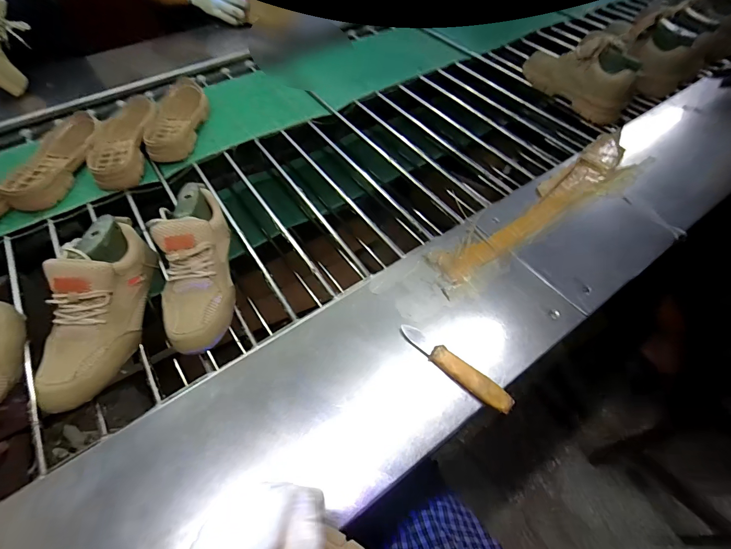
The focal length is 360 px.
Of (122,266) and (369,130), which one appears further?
(369,130)

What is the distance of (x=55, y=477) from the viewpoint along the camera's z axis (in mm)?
394

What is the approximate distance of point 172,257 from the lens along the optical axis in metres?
0.502

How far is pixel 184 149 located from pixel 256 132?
0.533 feet

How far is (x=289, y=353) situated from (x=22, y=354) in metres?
0.385

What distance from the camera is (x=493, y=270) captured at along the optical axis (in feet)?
1.828

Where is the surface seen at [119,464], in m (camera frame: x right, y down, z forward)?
(-0.279, 0.215, 0.408)

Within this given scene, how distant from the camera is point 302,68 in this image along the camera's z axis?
39.91 inches

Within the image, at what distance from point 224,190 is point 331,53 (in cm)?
53.9

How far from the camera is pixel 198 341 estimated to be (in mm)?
486

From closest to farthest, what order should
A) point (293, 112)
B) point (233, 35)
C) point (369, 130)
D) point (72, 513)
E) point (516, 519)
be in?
point (72, 513)
point (293, 112)
point (516, 519)
point (233, 35)
point (369, 130)

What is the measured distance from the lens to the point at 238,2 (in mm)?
1026

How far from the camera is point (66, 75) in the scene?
978 millimetres

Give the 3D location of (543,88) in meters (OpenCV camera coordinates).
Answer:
(0.440, -0.459, 0.889)

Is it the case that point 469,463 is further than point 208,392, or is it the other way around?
point 469,463

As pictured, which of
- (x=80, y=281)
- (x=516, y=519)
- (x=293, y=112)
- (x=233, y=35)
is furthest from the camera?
(x=233, y=35)

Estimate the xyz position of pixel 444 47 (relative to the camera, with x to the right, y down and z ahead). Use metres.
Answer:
(0.231, -0.664, 1.055)

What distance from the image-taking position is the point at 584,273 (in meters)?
0.544

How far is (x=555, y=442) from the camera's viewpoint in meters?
1.075

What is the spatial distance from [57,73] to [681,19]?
160.4 centimetres

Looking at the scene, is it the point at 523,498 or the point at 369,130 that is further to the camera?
the point at 369,130

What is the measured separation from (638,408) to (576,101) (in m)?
0.852

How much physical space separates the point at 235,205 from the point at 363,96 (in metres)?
0.528
